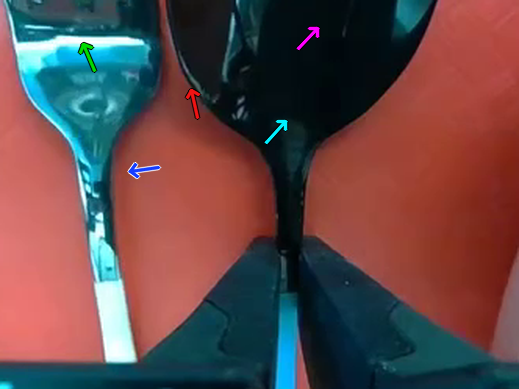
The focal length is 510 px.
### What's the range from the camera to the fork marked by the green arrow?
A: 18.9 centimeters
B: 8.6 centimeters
B

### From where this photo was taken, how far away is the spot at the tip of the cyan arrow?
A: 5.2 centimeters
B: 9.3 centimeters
B

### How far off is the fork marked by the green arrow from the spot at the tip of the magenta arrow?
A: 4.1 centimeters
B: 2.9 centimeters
A

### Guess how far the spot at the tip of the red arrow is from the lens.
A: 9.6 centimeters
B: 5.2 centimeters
A

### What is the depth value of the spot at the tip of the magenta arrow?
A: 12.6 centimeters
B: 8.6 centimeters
B

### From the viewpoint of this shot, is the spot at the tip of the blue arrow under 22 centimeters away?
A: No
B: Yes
B

